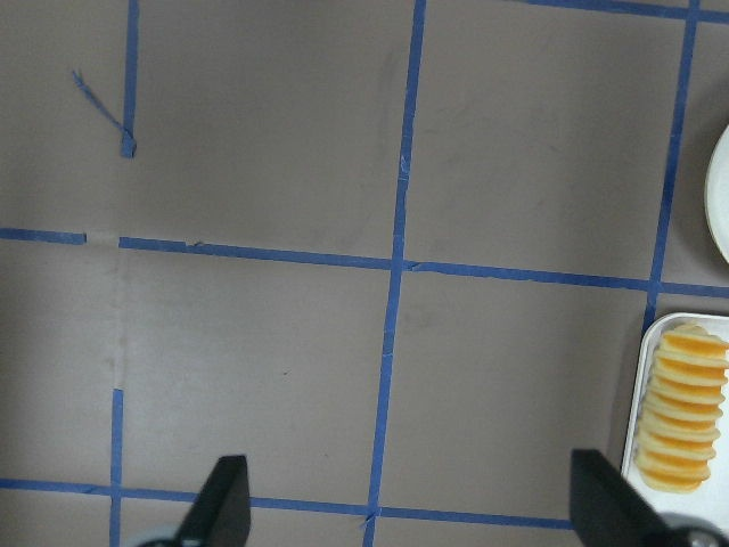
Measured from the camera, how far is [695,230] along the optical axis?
0.481m

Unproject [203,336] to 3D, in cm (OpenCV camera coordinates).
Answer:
(-15.0, 5.8, 48.7)

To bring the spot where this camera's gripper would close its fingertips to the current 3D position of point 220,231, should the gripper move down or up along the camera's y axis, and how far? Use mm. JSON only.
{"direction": "up", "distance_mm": 95}

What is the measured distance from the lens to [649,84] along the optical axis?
1.521 ft

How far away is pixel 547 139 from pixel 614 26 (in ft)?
0.362

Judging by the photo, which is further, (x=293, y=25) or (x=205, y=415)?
(x=205, y=415)

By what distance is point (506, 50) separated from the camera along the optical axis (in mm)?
458

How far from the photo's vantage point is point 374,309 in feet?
1.597

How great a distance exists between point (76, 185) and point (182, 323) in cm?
15.2

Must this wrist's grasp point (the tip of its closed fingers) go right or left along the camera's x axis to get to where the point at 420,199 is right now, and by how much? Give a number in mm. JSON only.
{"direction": "right", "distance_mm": 37}

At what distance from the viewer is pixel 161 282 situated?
0.479 m

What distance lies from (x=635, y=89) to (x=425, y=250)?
231 millimetres

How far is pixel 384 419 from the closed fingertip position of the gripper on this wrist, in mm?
350

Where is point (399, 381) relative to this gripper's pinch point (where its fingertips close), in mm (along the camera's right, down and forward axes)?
(19, 43, 336)

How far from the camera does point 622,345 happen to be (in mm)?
494

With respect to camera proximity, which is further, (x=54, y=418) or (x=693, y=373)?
(x=54, y=418)

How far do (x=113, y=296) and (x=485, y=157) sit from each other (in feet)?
1.173

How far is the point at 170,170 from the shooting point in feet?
1.531

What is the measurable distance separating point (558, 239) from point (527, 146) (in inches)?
3.48

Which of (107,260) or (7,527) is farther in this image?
(7,527)

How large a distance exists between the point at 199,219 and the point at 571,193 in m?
0.333

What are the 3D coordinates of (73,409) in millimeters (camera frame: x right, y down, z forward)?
(-274, 127, 494)

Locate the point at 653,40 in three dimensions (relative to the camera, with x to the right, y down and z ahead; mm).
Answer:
(249, -203, 459)

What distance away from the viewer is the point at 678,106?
46.6cm

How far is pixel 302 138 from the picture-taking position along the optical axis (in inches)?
18.33
